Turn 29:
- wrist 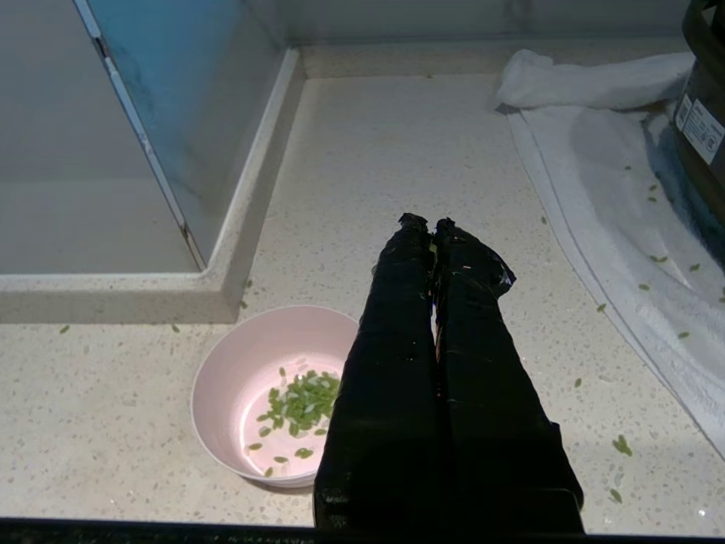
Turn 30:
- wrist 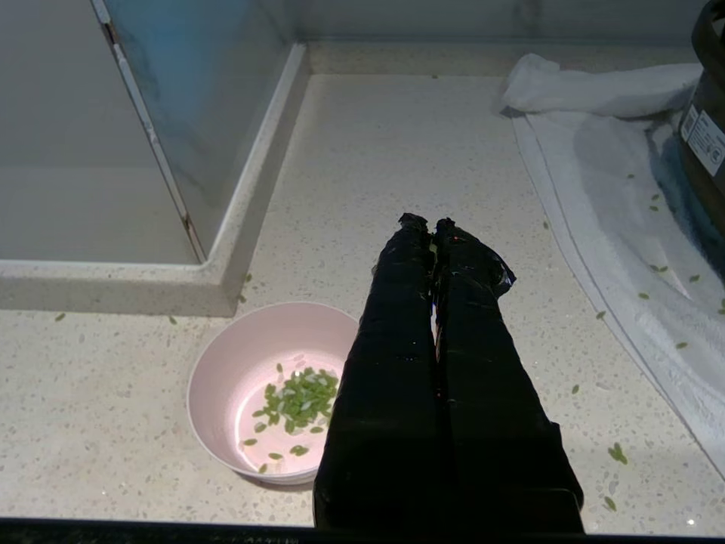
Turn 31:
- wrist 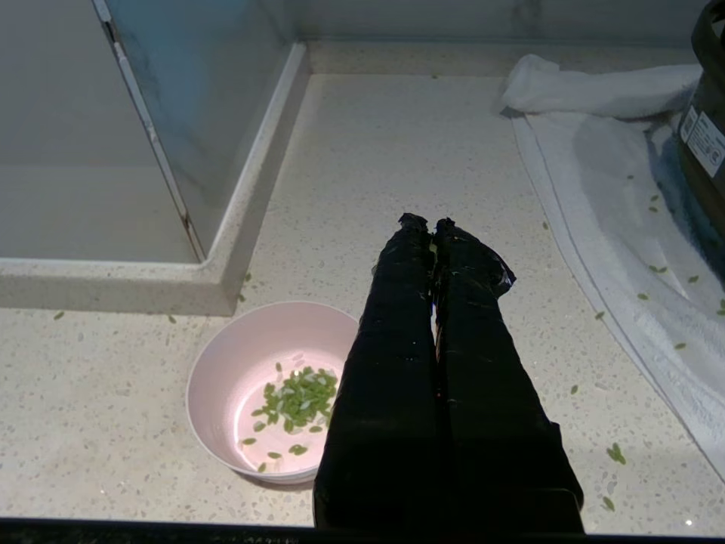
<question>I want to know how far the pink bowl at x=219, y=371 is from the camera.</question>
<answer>0.323 m</answer>
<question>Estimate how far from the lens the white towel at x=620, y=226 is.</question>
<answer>0.436 m</answer>
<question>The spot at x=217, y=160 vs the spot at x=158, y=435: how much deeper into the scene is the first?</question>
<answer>0.060 m</answer>
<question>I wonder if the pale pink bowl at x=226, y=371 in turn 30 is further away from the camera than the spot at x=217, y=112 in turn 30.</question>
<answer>Nope</answer>
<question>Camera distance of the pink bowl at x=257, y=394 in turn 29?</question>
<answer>0.340 m</answer>
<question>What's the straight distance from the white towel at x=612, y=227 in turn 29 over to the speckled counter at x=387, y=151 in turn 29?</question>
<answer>0.240 m</answer>
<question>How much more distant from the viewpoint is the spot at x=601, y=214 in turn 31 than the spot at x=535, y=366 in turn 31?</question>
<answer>0.100 m</answer>
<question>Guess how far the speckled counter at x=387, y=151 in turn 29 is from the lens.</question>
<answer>0.535 m</answer>
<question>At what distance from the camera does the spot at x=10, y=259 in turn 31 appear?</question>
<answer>0.379 m</answer>
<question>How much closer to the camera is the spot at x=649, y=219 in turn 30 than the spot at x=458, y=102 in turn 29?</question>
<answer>0.154 m</answer>
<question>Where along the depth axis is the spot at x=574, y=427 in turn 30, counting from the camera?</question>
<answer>0.314 m</answer>
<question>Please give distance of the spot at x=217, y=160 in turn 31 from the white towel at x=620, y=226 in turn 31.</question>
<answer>0.351 m</answer>
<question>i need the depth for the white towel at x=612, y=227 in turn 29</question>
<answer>0.427 m</answer>
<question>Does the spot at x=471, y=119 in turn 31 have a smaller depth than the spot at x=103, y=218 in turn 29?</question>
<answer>Nope</answer>
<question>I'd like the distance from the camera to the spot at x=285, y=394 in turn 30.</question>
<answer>0.334 m</answer>
